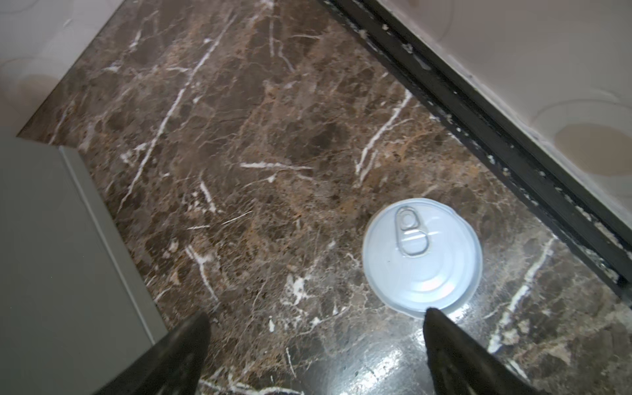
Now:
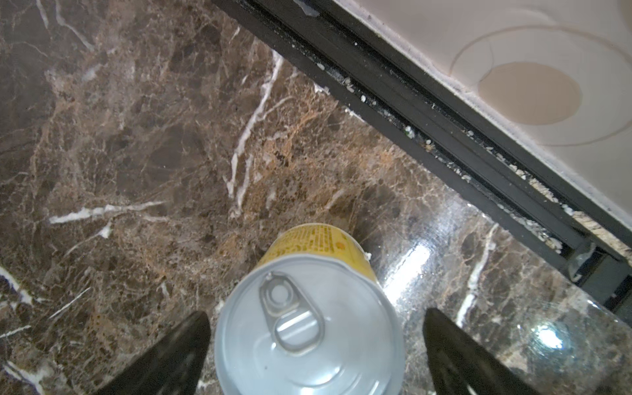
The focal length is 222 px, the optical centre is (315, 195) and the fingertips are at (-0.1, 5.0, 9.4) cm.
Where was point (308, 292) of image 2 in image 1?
[424, 222]
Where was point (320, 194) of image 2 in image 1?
[419, 185]
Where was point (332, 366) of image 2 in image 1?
[431, 269]
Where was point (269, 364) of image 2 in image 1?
[391, 260]
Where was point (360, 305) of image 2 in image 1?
[456, 236]
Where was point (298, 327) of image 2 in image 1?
[413, 241]
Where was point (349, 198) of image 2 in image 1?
[440, 192]
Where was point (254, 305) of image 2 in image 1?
[389, 222]
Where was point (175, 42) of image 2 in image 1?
[344, 75]
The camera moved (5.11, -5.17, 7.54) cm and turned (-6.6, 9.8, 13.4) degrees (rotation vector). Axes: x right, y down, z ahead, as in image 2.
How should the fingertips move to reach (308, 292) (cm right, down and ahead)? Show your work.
In image 1: (424, 222)
Lens distortion: small
With the camera's turn undone = (424, 222) rotated by (6.6, -9.8, -13.4) degrees = (380, 176)
Shift in y = 176 - 292 = -116 px
Pixels from centre = 176 - 195 = -19 px
Depth = (focal length * move down - pixels from centre * move ahead) / shift = (222 * (-5.17) - (-19) * 7.54) / (-116) = (-1147.74 - (-143.26)) / (-116) = -1004.48 / (-116) = 8.7 cm
Right of the camera ≈ -0.3 cm
Down from the camera ≈ 3.6 cm
From the fingertips = (right, down, depth) - fingertips = (-0.3, 3.6, 8.7) - (-0.1, 5.0, 9.4) = (-0.2, -1.4, -0.7) cm
Would the fingertips close on that exact spot? maybe
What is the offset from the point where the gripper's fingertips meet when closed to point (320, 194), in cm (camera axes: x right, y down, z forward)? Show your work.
In image 1: (419, 185)
Lens distortion: small
With the camera's turn undone = (419, 185) rotated by (6.6, -9.8, -13.4) degrees = (370, 142)
Shift in y = 142 - 194 = -52 px
Pixels from centre = 142 - 195 = -53 px
Depth = (focal length * move down - pixels from centre * move ahead) / shift = (222 * (-5.17) - (-53) * 7.54) / (-52) = (-1147.74 - (-399.62)) / (-52) = -748.12 / (-52) = 14.4 cm
Right of the camera = (x - centre x) * depth / focal length = (320 - 315) * 14.4 / 222 = 0.3 cm
Down from the camera = (y - centre y) * depth / focal length = (194 - 195) * 14.4 / 222 = -0.1 cm
From the fingertips = (right, down, depth) - fingertips = (0.3, -0.1, 14.4) - (-0.1, 5.0, 9.4) = (0.4, -5.1, 5.0) cm
Would the fingertips close on that exact spot? no
